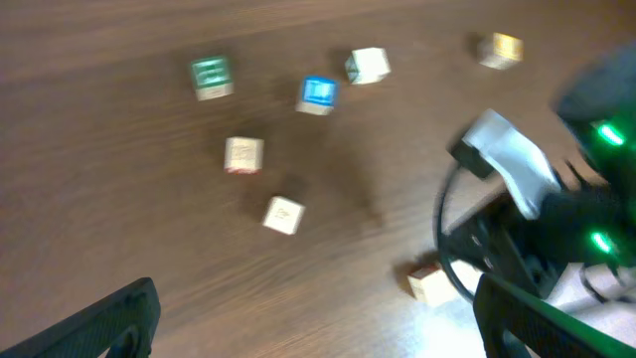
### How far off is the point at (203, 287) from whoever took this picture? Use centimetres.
The depth is 32.2 cm.

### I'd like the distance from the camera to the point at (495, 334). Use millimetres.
Looks like 84 mm.

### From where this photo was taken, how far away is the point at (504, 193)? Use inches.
Roughly 10.4 in from the viewpoint.

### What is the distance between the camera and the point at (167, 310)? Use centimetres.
Approximately 31.1 cm.

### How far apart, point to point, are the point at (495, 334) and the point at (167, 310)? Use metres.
It comes to 0.311 m.

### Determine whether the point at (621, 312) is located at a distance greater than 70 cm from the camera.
No

